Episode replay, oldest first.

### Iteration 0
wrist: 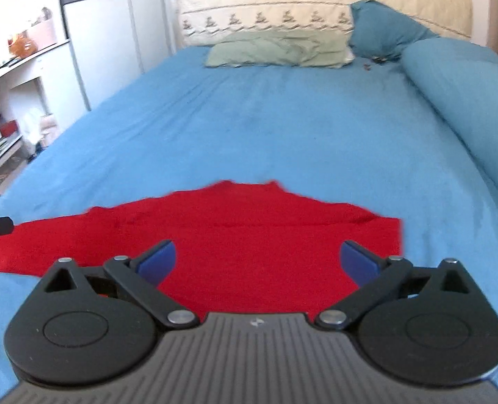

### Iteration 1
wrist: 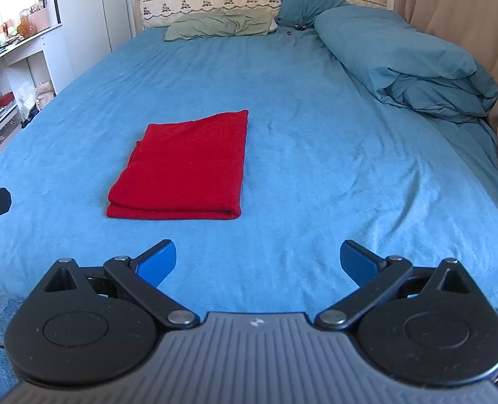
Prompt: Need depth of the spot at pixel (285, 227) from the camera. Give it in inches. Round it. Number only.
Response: 15

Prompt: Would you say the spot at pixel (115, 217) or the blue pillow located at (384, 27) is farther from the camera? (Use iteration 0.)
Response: blue pillow located at (384, 27)

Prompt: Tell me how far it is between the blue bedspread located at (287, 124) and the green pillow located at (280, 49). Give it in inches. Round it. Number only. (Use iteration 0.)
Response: 21

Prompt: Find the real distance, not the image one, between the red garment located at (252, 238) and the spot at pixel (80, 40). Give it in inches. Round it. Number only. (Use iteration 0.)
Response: 46

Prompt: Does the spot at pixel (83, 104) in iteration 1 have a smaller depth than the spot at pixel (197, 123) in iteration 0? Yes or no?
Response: No.

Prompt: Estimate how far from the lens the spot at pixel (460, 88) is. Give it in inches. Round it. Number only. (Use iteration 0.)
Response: 18

